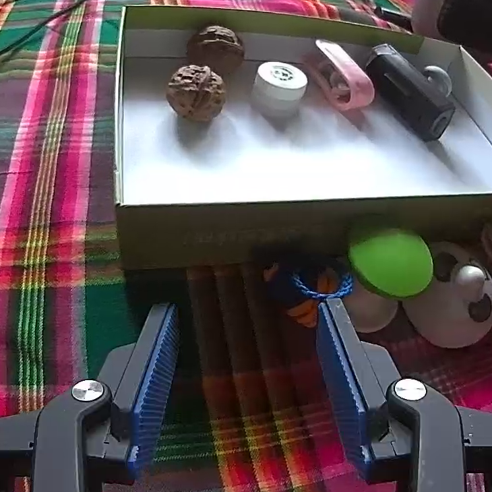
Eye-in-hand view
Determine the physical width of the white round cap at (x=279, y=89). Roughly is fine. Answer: 3 cm
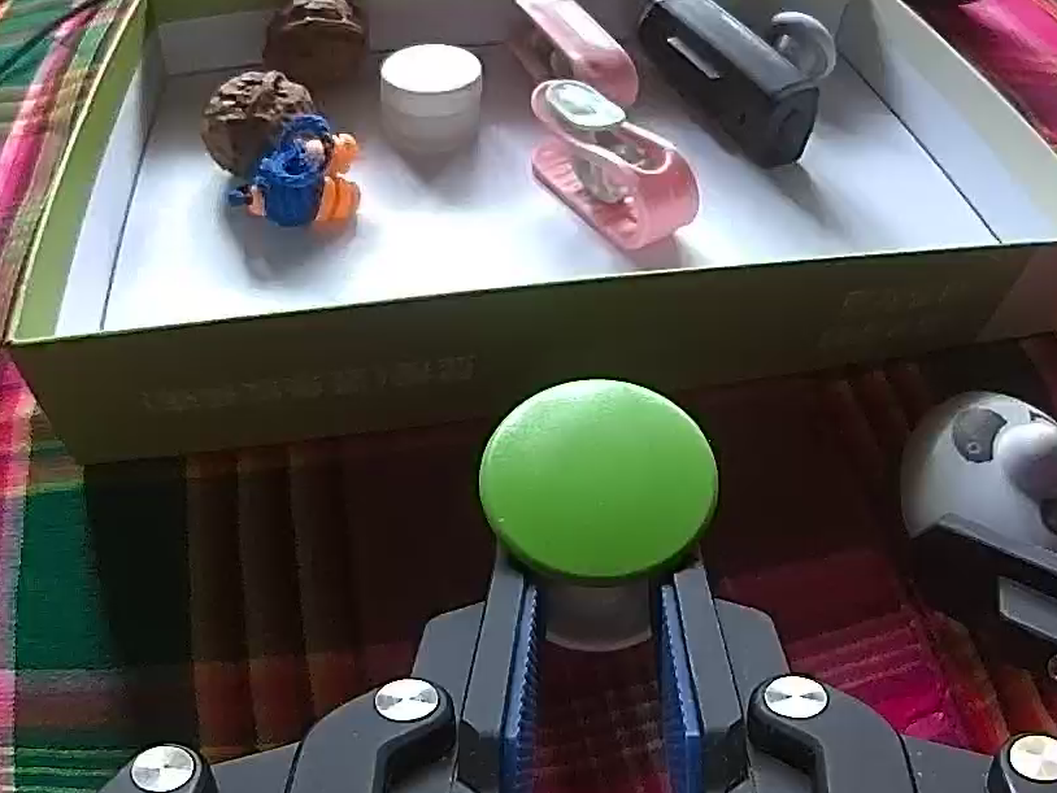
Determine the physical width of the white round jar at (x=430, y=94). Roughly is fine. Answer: 3 cm
